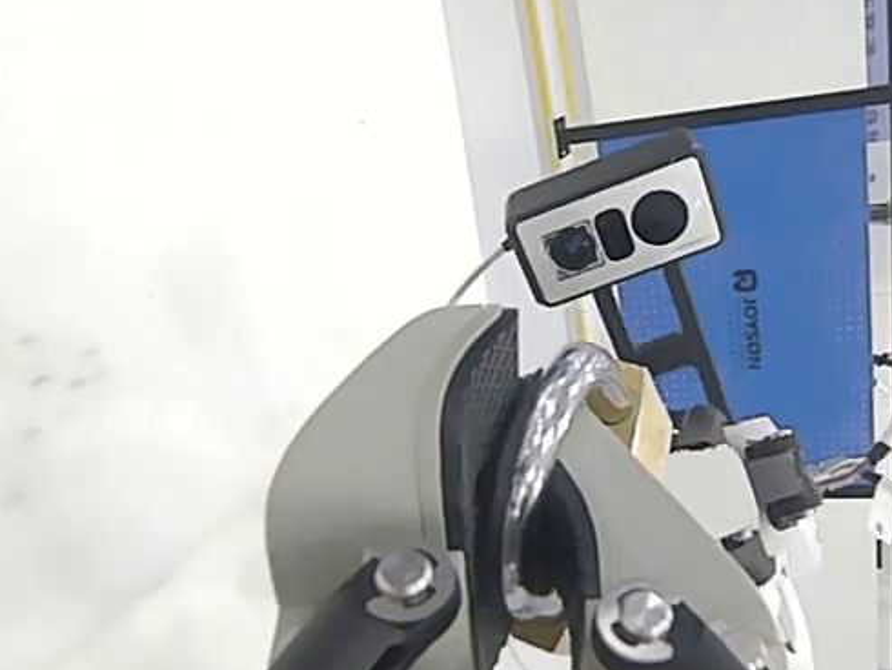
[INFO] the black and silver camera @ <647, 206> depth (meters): 0.272
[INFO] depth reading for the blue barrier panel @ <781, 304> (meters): 3.152
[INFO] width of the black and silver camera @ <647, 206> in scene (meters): 0.038
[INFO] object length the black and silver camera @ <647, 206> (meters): 0.064
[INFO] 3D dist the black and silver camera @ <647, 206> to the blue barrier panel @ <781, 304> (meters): 3.003
